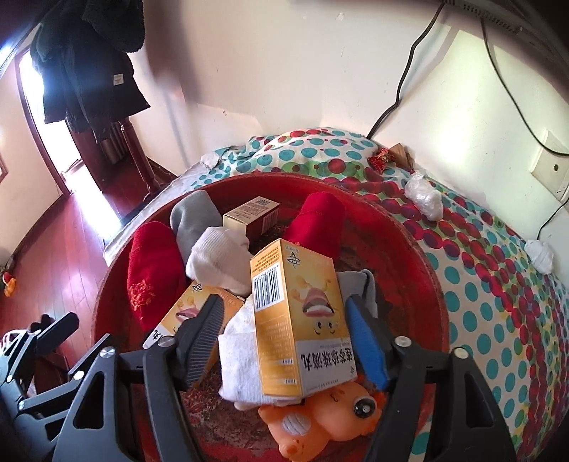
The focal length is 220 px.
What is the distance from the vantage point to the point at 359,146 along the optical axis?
349 millimetres

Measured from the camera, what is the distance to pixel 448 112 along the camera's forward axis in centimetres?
24.7

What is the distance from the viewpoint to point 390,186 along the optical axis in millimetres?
305

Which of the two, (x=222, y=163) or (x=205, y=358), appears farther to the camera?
(x=222, y=163)

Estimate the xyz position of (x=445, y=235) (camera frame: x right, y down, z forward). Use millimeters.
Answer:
(229, -6, 248)

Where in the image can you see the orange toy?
(331, 419)

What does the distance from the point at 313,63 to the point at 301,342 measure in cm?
49.5

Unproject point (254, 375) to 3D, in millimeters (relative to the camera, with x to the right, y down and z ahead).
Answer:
(-18, 84, 115)

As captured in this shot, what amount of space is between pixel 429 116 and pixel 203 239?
1.335 feet

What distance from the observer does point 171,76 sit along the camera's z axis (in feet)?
2.34

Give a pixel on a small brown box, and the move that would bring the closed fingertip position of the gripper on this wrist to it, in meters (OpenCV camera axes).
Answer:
(253, 215), offset (-0.032, -0.060, 0.089)

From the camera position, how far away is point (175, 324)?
156mm

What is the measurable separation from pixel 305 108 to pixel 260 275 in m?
0.47

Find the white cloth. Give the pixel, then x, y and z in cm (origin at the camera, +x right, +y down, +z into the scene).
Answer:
(238, 355), at (-2.9, 7.6, 12.7)

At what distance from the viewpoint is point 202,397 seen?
0.14m

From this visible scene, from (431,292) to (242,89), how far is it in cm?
67.4

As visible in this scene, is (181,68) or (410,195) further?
(181,68)

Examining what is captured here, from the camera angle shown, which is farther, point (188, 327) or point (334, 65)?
point (334, 65)

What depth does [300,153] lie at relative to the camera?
1.110 feet

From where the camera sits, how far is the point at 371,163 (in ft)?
1.09
